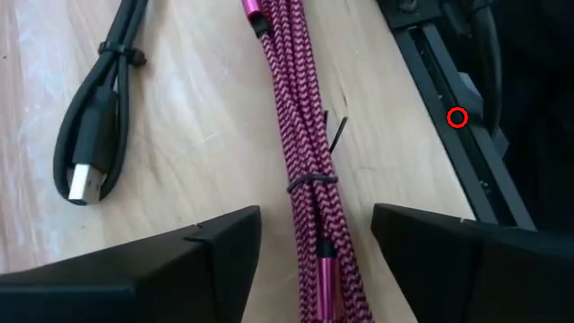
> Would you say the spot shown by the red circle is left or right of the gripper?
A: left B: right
B
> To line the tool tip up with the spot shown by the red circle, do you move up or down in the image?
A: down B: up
B
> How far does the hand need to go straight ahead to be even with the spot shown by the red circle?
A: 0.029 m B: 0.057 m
A
